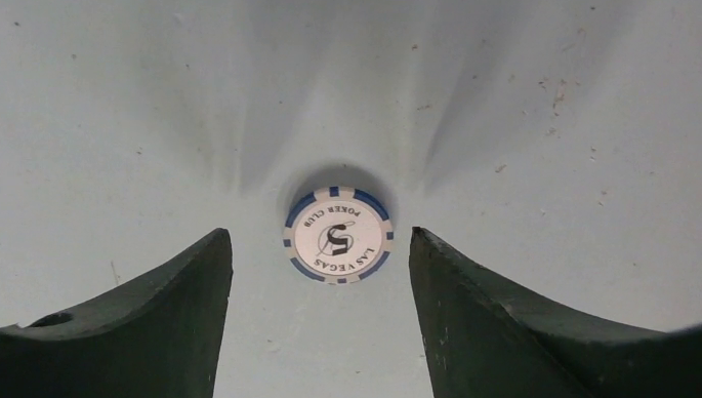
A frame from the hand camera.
(1) What's the 3D distance the point at x=60, y=284 to the point at x=177, y=267 in inches? Leave out the unit.
Solution: 4.2
(2) For this image, is the camera closer to the point at x=235, y=356 or not, when compared with the point at x=47, y=120? Return a boolean.
Solution: false
(3) Could you check if the point at x=60, y=284 is closer to the camera than 20 in? Return a boolean.
Solution: true
(4) Tell me the distance from the camera to the point at x=608, y=256. (in inches) Leave out the unit.
Solution: 7.0
(5) Which one is less deep in the scene, the point at x=177, y=267 or the point at x=478, y=174?
Solution: point at x=177, y=267
(6) Quick check: how far is the point at x=608, y=256 from the point at x=47, y=120 in inches? Leave out the unit.
Solution: 8.3
